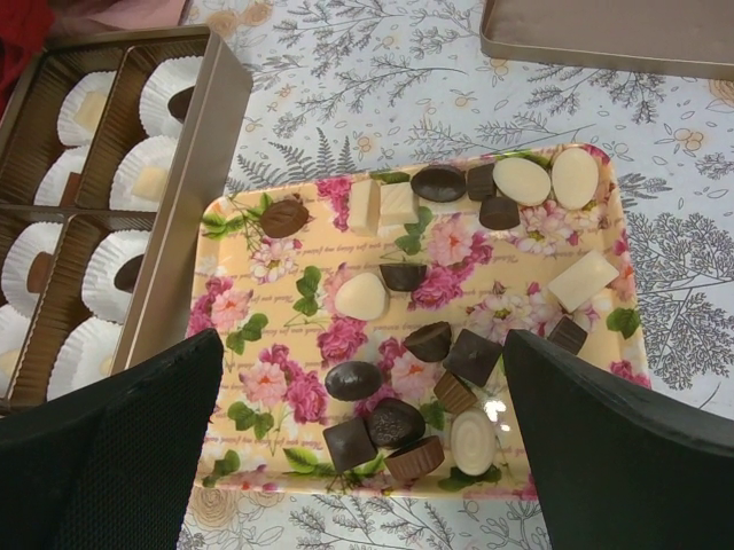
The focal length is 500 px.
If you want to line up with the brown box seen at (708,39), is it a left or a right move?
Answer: right
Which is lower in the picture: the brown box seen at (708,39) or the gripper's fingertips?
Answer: the gripper's fingertips
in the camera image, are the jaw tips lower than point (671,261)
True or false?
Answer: true
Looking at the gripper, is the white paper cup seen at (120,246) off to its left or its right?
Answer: left
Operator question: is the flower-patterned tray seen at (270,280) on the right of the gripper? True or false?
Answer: false
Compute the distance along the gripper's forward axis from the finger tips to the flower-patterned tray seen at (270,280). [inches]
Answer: 6.0 inches
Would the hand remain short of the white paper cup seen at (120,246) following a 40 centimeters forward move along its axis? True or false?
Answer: false
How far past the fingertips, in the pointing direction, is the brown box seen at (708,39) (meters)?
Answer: 0.249 meters
